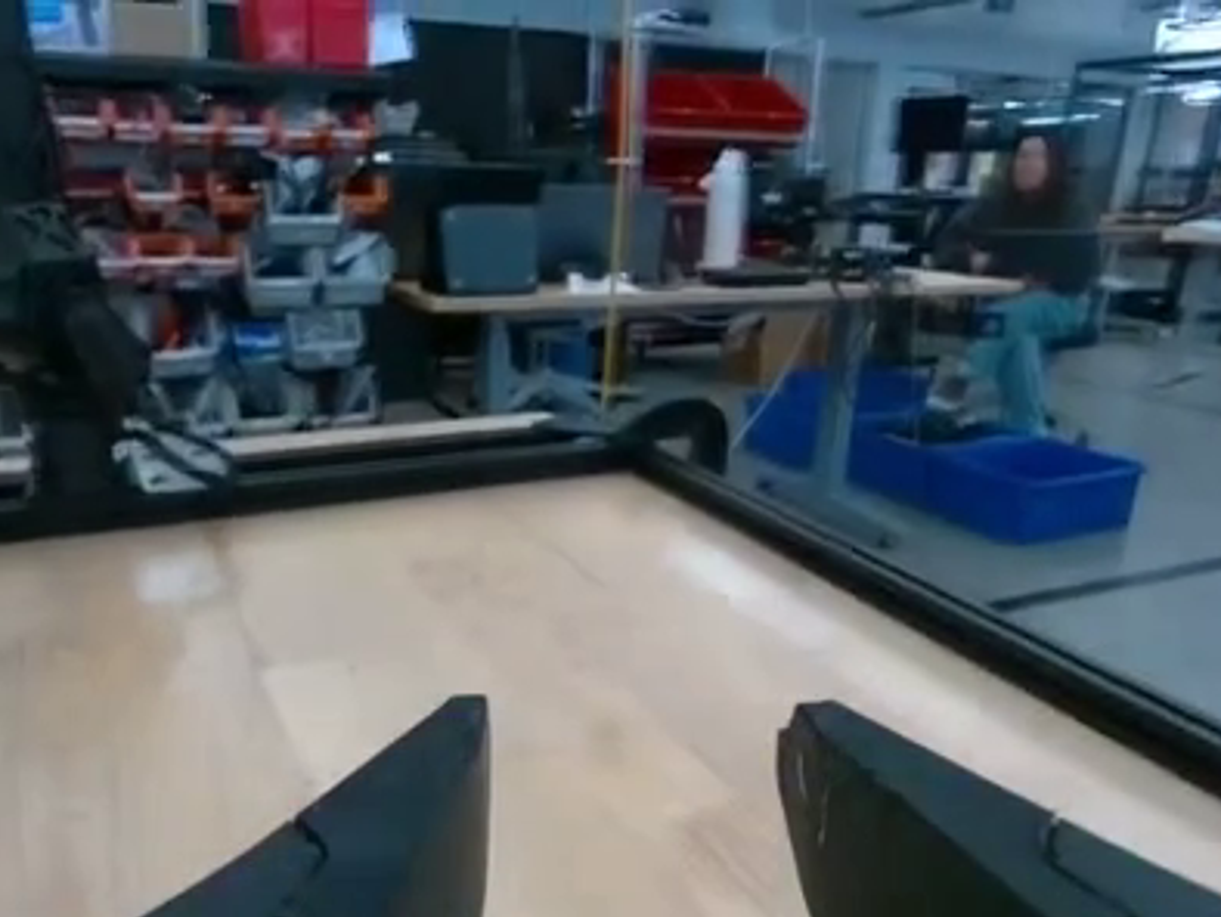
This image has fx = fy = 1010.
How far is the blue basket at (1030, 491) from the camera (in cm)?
309.9
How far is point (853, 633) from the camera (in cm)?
48.8
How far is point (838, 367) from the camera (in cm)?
298.1
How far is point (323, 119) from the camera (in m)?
2.01
